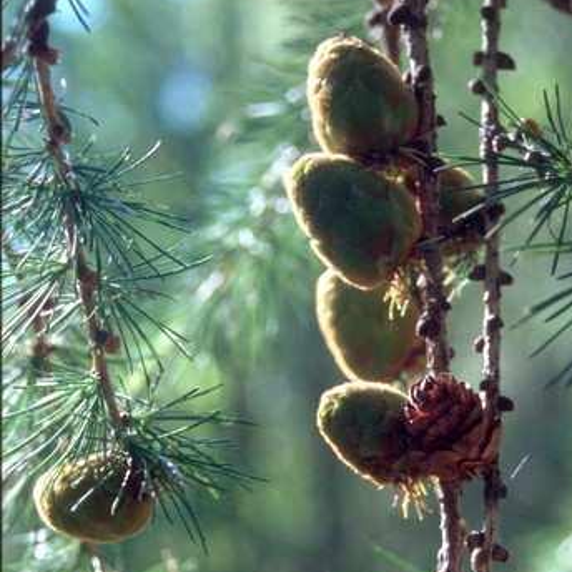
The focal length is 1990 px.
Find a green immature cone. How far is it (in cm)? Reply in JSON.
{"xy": [353, 216], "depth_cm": 40.1}
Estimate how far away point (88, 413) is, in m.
0.42
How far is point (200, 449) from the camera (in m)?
0.43
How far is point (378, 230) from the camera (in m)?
0.40
